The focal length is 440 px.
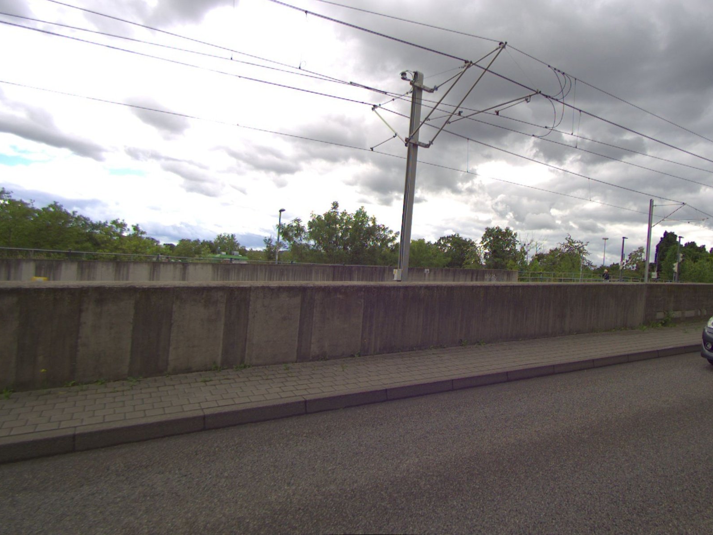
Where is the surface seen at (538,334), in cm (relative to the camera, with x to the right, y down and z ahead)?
(362, 127, 852)

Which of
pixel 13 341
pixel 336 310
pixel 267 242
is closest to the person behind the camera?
pixel 13 341

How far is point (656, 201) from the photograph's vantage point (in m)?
35.6

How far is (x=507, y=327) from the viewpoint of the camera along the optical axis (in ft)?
26.7

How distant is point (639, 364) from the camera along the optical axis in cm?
697

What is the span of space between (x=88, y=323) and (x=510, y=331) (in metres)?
6.72

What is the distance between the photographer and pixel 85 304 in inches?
190

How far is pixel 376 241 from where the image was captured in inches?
1192

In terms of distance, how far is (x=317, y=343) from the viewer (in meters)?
6.16

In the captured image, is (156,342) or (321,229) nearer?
(156,342)

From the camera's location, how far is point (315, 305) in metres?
6.16

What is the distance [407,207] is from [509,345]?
719 centimetres

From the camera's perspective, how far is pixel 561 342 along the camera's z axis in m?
7.87

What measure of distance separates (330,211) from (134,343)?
23679mm

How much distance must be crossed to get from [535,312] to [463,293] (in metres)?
2.06

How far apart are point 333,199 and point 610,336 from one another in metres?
24.2

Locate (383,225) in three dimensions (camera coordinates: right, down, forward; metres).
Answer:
(1.92, -2.91, 31.45)

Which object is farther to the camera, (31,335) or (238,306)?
(238,306)

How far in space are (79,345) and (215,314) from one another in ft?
4.63

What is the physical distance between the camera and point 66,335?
4720 mm

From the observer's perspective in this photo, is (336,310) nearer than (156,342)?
No

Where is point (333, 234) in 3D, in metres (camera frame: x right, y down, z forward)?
(-1.50, -2.08, 28.69)

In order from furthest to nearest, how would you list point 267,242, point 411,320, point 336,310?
1. point 267,242
2. point 411,320
3. point 336,310
